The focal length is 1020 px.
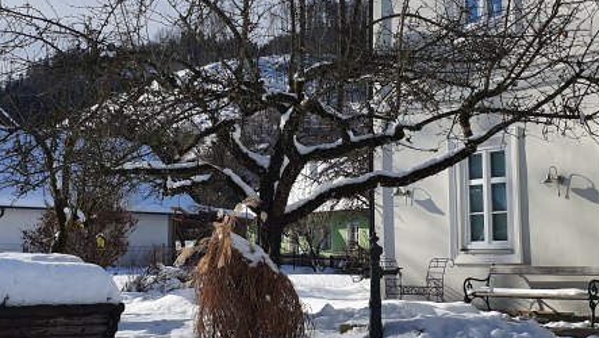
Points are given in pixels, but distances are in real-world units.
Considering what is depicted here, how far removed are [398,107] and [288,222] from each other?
2.02 m

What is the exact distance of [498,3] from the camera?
1406cm

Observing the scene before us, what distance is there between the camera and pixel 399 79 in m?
9.29

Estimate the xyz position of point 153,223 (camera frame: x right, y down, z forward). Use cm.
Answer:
(-541, 203, 3773)

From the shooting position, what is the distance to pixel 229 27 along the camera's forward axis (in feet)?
34.4

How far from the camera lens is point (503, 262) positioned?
1448 centimetres

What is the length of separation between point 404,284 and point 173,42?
6.95 meters

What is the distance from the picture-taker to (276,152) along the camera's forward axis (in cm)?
1096

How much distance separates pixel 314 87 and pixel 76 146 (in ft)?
9.13

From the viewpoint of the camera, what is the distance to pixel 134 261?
35.0 metres

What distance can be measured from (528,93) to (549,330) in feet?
12.8

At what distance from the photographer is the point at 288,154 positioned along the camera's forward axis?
10878 millimetres

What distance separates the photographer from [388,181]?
437 inches

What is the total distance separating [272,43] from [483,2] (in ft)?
13.6

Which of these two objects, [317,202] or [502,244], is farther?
[502,244]

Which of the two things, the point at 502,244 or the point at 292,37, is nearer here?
the point at 292,37

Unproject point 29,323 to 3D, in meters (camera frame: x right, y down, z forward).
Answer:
(-2.35, 1.35, 8.87)

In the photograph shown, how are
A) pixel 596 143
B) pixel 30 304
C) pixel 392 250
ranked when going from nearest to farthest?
pixel 30 304 → pixel 596 143 → pixel 392 250

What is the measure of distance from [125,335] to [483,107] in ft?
15.2

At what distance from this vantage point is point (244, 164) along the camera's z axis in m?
11.4

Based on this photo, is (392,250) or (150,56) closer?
(150,56)

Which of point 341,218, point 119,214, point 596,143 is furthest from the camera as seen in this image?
point 341,218

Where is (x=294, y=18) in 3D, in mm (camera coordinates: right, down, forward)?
(-54, -1508, 10156)
